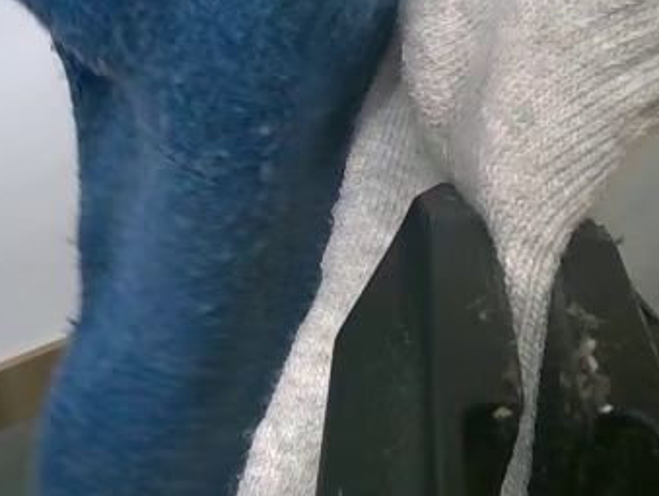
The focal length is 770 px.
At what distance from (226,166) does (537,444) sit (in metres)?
0.05

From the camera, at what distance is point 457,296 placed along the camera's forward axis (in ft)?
0.21

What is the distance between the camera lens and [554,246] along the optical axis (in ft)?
0.23

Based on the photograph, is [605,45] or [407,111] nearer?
[605,45]

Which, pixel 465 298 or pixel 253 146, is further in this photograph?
pixel 253 146

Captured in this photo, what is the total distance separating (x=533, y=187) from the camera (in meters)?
0.07

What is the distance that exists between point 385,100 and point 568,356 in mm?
47

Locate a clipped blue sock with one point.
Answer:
(179, 191)

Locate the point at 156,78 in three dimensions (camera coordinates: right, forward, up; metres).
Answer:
(-0.020, 0.090, 0.020)

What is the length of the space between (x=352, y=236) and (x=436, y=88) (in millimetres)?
22

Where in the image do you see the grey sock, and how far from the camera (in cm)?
[570,72], 6.8 cm

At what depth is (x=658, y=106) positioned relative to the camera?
68 millimetres

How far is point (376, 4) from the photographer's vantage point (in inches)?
3.85

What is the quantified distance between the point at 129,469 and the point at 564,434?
7.4 centimetres

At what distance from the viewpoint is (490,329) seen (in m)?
0.06

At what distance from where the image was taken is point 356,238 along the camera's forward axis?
97 millimetres

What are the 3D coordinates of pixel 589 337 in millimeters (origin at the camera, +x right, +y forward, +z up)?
(22, 65, -8)

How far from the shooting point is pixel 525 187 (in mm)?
71

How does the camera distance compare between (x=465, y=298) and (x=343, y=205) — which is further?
(x=343, y=205)
